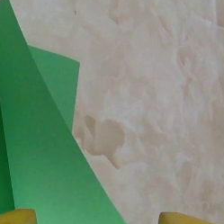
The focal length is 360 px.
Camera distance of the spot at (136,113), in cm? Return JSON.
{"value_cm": 24.8}

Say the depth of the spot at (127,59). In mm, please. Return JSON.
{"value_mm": 239}

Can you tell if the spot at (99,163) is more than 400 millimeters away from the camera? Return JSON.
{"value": false}

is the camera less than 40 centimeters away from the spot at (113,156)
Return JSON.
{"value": true}

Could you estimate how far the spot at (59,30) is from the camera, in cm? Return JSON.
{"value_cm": 19.5}

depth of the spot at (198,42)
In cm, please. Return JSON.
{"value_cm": 31.0}

